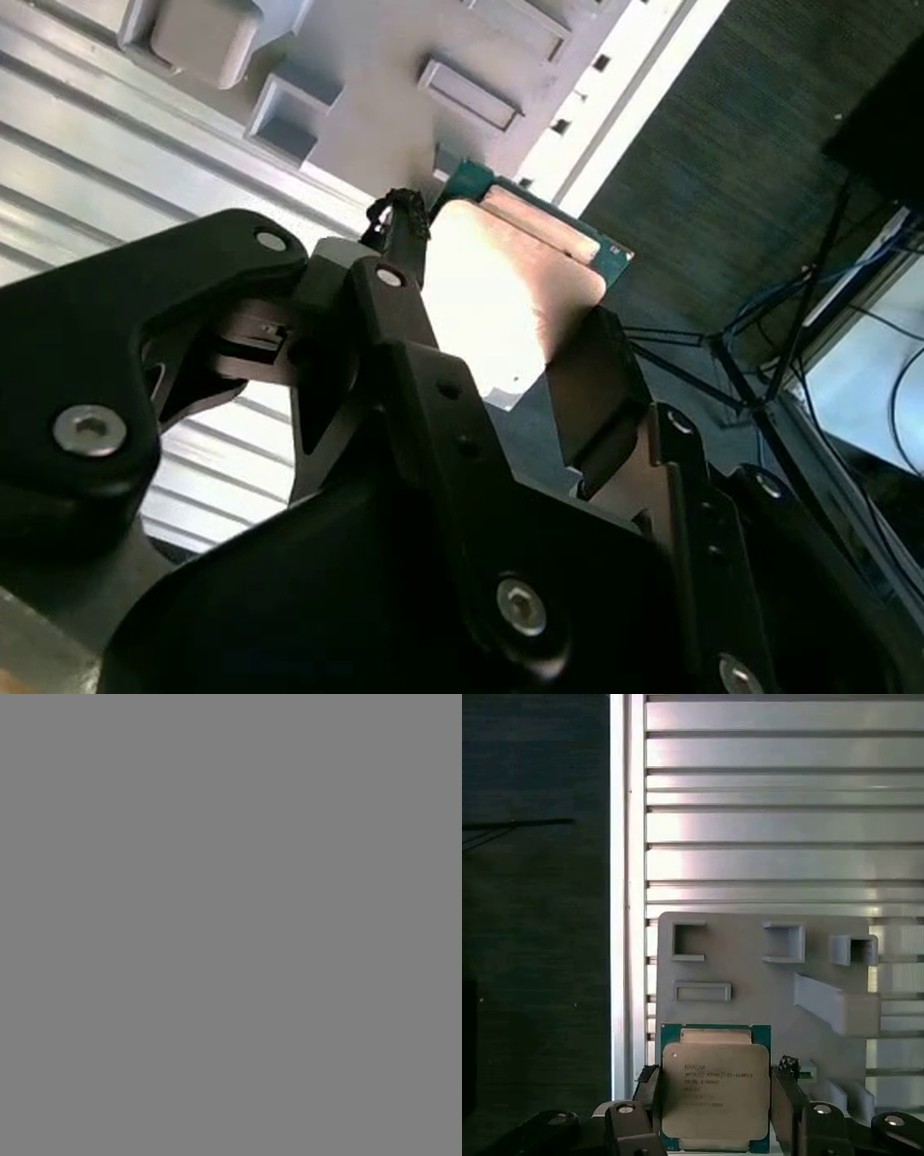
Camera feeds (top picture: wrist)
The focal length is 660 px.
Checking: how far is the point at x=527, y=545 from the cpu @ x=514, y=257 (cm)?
Estimated: 8 centimeters.
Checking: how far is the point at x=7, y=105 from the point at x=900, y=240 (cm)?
Estimated: 120 centimeters.
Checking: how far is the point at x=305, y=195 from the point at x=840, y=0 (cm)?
Estimated: 111 centimeters.
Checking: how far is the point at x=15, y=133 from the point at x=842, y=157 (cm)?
Estimated: 125 centimeters.
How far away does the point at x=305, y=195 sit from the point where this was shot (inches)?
16 inches.
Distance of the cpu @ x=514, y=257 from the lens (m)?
It's 0.15 meters away.
